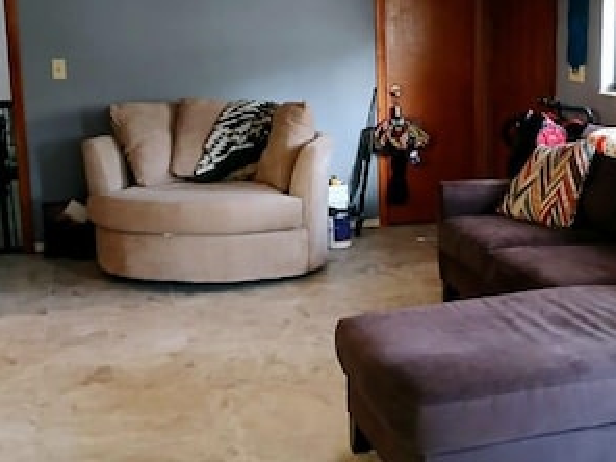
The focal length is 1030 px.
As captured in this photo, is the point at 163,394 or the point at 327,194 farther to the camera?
the point at 327,194

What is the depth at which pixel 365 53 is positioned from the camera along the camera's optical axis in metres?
6.41

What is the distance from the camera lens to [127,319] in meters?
4.84

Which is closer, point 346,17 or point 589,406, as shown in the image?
point 589,406

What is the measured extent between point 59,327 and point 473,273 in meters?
1.86

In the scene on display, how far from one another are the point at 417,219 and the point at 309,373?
9.25 ft

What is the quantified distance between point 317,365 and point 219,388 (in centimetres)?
42

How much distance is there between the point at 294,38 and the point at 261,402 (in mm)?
3146

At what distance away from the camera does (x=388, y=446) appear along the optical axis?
2.83 meters

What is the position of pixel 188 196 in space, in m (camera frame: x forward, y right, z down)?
(5.31, -0.60, -0.18)

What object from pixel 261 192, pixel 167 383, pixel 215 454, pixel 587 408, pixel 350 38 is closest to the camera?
pixel 587 408

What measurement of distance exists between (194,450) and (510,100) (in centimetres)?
356

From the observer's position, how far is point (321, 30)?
6339mm

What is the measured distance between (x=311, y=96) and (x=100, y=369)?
2759 millimetres

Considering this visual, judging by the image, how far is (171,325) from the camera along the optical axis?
15.5 feet

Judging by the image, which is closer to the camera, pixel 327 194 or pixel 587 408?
pixel 587 408

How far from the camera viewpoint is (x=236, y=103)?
19.7 ft

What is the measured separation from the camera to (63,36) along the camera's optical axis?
6.08 m

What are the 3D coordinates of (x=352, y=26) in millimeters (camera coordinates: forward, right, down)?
(6365, 279, -1269)

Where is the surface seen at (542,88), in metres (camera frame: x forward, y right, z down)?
(5.76, 1.33, -0.81)

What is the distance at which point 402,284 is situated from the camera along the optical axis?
17.3ft

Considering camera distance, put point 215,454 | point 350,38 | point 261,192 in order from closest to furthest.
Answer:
point 215,454, point 261,192, point 350,38

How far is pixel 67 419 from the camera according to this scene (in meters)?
3.67
